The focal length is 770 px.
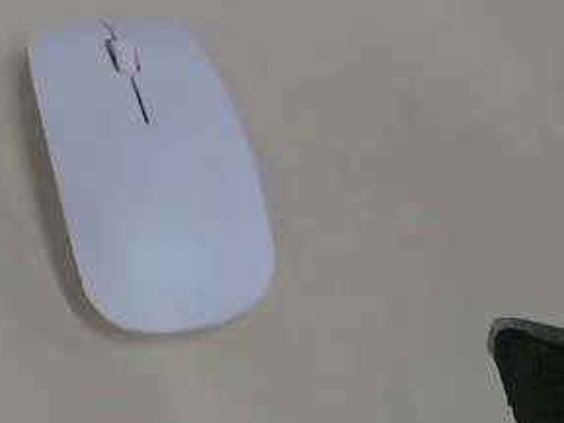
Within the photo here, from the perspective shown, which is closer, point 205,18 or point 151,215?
point 151,215

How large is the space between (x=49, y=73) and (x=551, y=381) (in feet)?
0.577

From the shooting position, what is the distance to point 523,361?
0.324ft

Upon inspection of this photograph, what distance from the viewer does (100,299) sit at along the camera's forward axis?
19.0cm

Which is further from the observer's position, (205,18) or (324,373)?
(205,18)

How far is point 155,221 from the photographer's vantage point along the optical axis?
0.671 feet

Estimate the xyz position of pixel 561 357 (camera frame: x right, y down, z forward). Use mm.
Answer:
(31, 17, 90)

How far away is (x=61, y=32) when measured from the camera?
0.777 feet

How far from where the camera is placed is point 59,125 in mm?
213

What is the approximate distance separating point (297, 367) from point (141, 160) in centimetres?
7.1

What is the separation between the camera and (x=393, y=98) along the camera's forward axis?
270 millimetres

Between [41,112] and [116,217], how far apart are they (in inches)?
1.60

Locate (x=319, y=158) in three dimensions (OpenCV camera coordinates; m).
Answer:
(0.011, -0.016, 0.246)

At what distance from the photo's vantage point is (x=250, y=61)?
0.860 ft

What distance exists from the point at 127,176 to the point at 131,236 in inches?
0.74

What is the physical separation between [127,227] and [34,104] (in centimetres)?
5.6

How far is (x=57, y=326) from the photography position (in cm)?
18.8

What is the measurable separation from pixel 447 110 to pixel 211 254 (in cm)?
11.0

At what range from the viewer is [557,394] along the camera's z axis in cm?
9.1

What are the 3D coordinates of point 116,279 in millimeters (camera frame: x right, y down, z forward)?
(-43, 17, 194)
